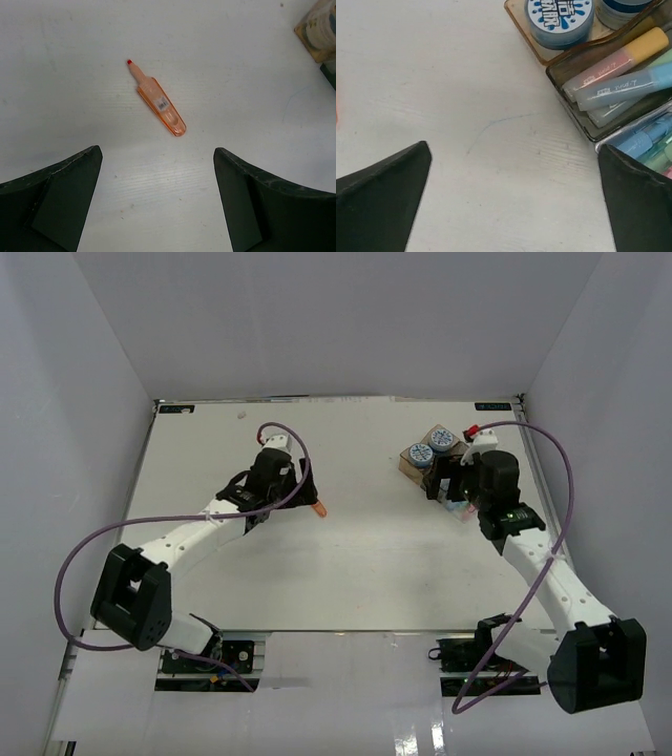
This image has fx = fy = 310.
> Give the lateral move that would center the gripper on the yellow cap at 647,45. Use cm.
right by 12.8
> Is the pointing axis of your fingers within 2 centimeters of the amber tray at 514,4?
No.
